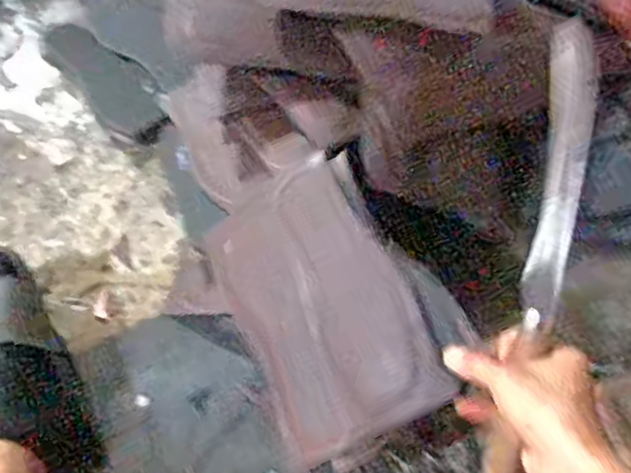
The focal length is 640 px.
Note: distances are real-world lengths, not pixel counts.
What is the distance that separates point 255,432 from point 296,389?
0.09m

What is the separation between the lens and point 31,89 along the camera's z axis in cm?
87.4

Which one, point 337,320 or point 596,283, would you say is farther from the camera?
point 596,283

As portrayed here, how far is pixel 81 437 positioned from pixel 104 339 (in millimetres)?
112

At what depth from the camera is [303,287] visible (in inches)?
24.13

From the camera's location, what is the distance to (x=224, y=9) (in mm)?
716

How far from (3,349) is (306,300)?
0.31 metres

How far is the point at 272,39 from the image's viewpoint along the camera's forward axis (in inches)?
28.04

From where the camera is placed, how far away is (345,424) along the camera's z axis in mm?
565

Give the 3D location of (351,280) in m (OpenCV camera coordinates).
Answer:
(0.030, 0.039, 0.588)

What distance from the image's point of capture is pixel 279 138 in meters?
0.73

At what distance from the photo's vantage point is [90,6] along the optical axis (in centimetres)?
96.5

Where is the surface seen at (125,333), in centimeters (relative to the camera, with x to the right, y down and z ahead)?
(-21.8, 10.9, 71.1)

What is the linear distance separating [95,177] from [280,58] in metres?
0.30

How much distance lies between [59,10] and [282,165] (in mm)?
535

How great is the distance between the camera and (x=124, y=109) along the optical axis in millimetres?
860

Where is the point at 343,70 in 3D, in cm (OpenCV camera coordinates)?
(2.7, -18.2, 70.3)

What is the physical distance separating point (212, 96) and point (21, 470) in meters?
0.48

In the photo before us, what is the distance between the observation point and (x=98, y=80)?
2.902ft
